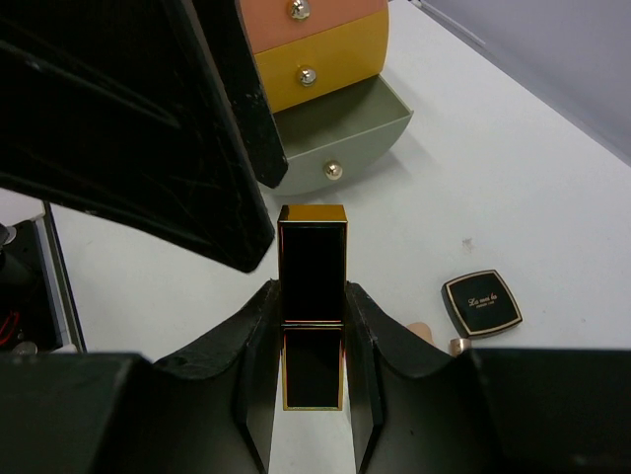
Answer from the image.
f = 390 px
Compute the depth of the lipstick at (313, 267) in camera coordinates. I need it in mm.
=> 128 mm.
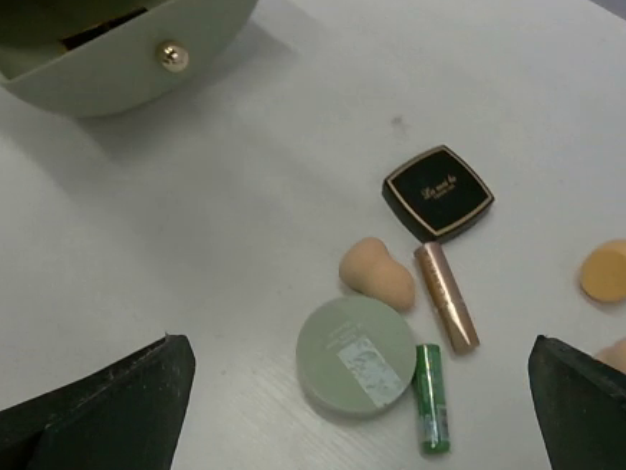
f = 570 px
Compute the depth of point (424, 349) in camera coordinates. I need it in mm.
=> 360 mm.
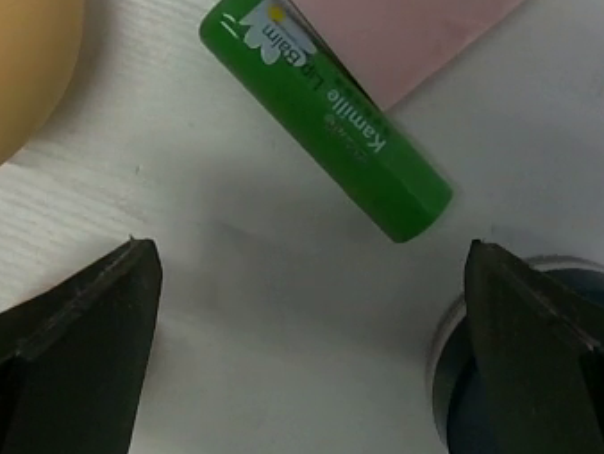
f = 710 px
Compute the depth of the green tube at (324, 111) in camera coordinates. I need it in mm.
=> 153 mm.
